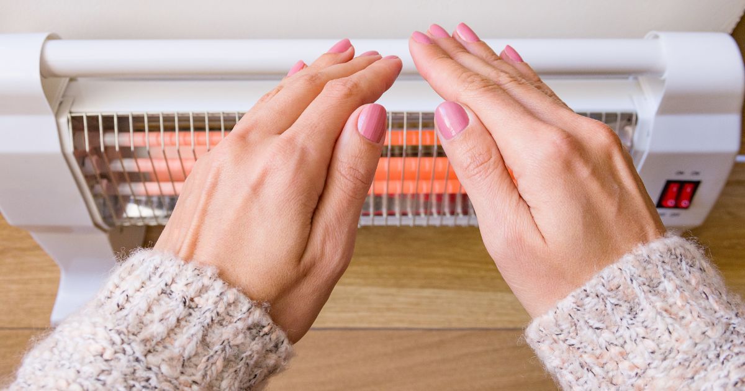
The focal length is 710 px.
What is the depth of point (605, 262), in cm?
33.7
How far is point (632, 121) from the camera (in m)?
0.462
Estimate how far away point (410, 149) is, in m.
0.479
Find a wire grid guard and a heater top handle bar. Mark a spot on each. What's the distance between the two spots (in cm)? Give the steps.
Wire grid guard: pixel (179, 138), depth ~ 46.5 cm
Heater top handle bar: pixel (290, 52), depth ~ 44.5 cm
Gap in the image plane ~ 9.2 cm
Depth gap = 46.5 - 44.5 = 2.0 cm
Total distance = sqrt(gap in the image plane**2 + depth gap**2) = sqrt(9.2**2 + 2.0**2) = 9.4 cm
